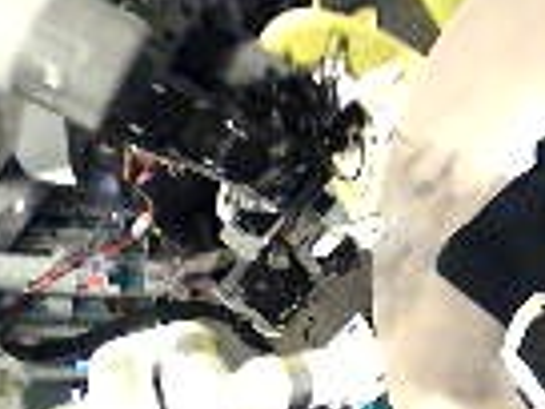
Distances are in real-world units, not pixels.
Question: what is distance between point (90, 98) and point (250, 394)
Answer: Approx. 37.1 centimetres

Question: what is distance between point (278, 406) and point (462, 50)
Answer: Approx. 55.9 centimetres

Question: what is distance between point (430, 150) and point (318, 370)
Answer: Approx. 36.1 centimetres

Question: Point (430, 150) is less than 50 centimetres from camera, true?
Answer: Yes

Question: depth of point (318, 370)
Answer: Approx. 40.9 centimetres

